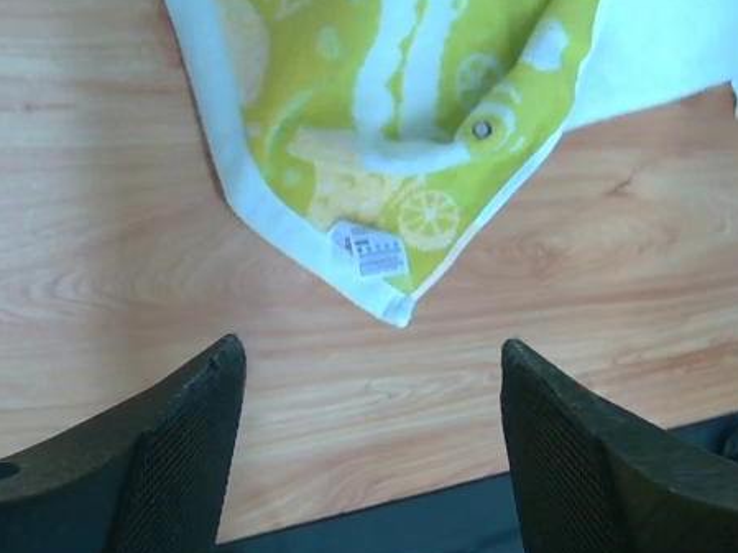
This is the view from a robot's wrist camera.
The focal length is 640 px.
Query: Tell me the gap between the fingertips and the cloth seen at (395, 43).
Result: Approx. 20.9 centimeters
